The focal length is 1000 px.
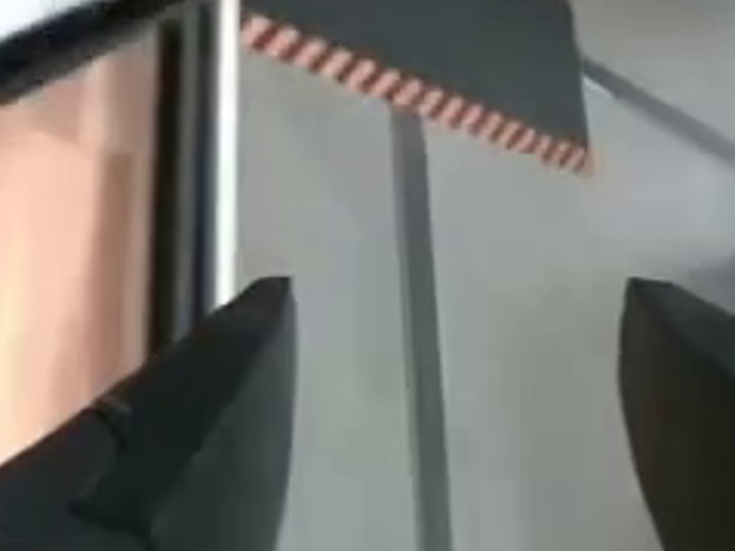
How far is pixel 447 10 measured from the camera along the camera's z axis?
2.043m

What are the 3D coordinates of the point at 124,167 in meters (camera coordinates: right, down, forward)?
(-0.094, -0.042, 0.387)

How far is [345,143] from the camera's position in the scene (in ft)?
5.801

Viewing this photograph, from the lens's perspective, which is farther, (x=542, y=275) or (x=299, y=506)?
(x=542, y=275)

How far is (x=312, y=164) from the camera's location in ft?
5.581

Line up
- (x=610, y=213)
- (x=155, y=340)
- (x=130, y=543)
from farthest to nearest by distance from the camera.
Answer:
(x=610, y=213) → (x=155, y=340) → (x=130, y=543)

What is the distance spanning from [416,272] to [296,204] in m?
0.291

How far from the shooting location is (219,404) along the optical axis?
0.253ft

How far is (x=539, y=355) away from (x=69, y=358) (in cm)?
175.6

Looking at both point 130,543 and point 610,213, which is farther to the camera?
point 610,213

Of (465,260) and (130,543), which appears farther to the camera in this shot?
(465,260)

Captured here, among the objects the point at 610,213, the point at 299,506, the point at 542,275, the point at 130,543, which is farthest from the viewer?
the point at 610,213

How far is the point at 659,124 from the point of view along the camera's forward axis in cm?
264.5

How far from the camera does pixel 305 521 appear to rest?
1546 millimetres

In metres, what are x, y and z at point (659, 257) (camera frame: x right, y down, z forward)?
(0.720, -0.049, 2.478)

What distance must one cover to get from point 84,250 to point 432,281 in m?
1.504

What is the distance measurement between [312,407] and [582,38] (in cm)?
131.3

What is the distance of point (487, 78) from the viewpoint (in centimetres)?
209.3

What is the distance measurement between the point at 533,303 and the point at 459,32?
1.902 ft

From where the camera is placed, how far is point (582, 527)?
2.026 m

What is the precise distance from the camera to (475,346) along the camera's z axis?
1906 mm

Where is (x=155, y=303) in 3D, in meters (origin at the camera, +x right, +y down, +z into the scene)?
(-0.081, 0.010, 0.387)

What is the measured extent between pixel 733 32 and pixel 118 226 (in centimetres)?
312.4
